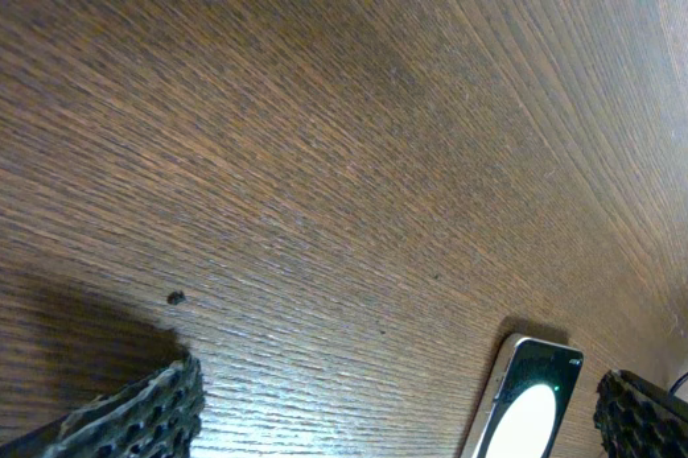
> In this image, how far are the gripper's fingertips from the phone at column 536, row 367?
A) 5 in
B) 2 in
A
